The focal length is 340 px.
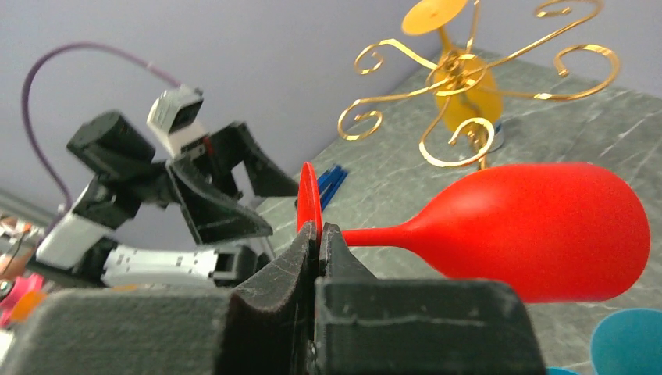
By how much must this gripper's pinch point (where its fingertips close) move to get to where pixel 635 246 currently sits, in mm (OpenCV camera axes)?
(148, 10, 10)

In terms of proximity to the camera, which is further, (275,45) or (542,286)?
(275,45)

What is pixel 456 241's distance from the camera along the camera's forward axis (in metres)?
0.165

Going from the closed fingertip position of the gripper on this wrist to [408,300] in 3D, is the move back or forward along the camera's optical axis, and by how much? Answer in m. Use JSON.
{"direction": "back", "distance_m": 0.116}

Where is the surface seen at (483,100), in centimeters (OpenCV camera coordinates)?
(18.6, -10.8, 42.7)

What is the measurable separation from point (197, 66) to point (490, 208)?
68.9 cm

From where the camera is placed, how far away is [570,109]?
2.013 feet

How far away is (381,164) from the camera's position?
30.33 inches

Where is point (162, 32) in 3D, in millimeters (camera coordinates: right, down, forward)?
(-331, -291, 637)

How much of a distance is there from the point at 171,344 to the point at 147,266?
2.148 ft

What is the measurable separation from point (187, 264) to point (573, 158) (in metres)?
0.684

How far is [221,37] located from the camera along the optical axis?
68.6 centimetres

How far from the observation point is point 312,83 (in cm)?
82.3

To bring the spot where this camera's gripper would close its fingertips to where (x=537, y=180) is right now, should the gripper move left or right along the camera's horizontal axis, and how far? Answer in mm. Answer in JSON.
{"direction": "right", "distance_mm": 106}

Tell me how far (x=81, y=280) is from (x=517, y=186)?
667mm

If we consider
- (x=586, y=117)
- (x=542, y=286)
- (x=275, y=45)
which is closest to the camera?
(x=542, y=286)

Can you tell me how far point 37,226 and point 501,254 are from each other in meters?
0.871

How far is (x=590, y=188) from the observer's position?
16.8 cm

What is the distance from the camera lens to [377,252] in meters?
0.639

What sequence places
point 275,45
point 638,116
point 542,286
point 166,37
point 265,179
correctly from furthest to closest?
1. point 275,45
2. point 166,37
3. point 638,116
4. point 265,179
5. point 542,286

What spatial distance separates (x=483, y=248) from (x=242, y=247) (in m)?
0.534

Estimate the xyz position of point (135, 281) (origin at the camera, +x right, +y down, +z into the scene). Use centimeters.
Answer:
(-35.8, 17.0, 59.6)

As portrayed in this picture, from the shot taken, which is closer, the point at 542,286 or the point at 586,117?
the point at 542,286

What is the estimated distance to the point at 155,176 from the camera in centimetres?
40.2

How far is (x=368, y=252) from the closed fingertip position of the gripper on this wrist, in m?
0.517

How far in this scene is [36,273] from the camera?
525mm

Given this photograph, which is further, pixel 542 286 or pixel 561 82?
pixel 561 82
